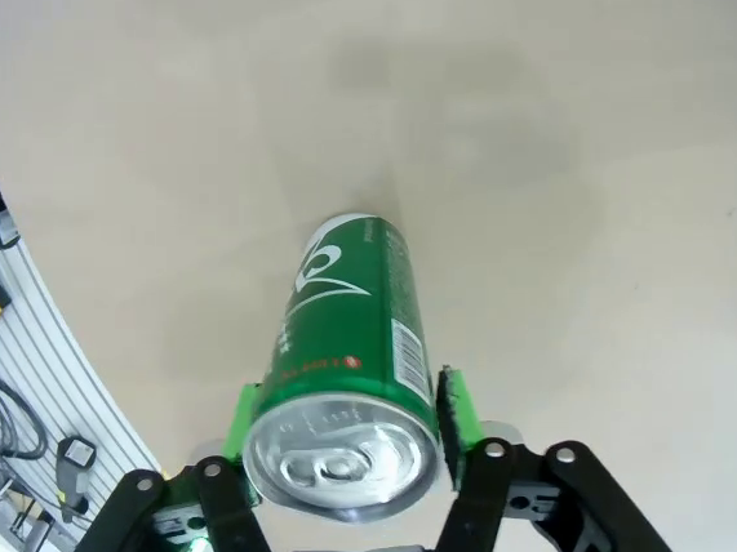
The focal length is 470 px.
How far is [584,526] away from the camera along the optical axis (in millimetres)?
84

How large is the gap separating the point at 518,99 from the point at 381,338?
0.135m

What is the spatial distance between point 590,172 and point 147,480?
0.218 metres

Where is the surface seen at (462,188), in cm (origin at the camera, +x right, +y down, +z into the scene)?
(4.4, -4.1, 21.1)

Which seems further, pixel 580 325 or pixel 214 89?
pixel 580 325

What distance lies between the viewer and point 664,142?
0.193 m

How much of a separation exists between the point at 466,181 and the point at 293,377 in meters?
0.141

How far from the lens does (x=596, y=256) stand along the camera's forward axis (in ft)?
0.728

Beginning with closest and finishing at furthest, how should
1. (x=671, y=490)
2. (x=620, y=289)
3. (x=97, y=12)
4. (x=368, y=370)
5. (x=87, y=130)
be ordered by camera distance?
(x=368, y=370) → (x=97, y=12) → (x=87, y=130) → (x=620, y=289) → (x=671, y=490)

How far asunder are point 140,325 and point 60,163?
0.353 ft

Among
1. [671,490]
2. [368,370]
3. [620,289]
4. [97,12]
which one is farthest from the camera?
[671,490]

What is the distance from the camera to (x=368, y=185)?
0.697 ft

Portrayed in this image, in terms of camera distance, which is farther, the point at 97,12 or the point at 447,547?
the point at 97,12

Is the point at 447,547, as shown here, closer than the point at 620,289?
Yes

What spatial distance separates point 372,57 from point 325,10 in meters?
0.030

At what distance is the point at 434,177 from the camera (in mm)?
209

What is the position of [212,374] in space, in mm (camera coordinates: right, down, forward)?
(-95, 60, 267)

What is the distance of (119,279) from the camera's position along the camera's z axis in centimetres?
24.1

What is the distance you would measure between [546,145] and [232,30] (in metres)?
0.153

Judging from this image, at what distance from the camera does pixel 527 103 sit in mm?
191

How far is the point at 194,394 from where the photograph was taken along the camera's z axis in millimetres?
275

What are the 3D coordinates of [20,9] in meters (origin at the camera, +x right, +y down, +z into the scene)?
(-0.191, -0.147, 0.170)

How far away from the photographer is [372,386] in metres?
0.099
